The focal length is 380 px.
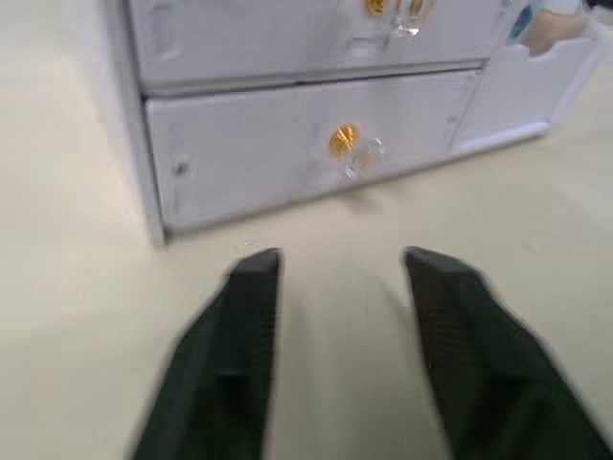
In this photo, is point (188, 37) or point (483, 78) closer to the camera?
point (188, 37)

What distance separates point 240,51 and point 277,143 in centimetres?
3.6

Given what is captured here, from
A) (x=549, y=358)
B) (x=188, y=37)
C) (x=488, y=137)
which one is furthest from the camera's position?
(x=488, y=137)

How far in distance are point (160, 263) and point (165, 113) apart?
5.9cm

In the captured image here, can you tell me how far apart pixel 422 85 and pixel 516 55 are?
6.9cm

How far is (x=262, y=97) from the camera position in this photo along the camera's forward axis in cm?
11.2

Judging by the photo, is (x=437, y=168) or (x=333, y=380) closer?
(x=333, y=380)

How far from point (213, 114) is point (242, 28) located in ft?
0.082

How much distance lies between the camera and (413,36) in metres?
0.125

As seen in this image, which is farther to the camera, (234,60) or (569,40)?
(569,40)

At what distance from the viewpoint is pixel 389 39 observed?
120mm

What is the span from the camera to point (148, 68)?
0.091 meters

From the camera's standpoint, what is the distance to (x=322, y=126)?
13.3 cm

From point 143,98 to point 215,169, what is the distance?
0.106 feet

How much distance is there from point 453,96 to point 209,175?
0.357 feet

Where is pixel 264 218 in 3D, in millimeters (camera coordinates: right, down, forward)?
(-18, -4, 158)

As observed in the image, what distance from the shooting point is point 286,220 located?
0.519 ft

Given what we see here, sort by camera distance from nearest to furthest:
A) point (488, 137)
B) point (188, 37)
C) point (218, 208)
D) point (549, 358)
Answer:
point (549, 358), point (188, 37), point (218, 208), point (488, 137)

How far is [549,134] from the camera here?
277 mm

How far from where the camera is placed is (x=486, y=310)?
0.068 m

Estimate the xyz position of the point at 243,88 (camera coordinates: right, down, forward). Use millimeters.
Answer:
(-18, -41, 108)

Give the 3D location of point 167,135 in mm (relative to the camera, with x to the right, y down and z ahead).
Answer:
(-40, -27, 106)

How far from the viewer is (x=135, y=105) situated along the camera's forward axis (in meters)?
0.096
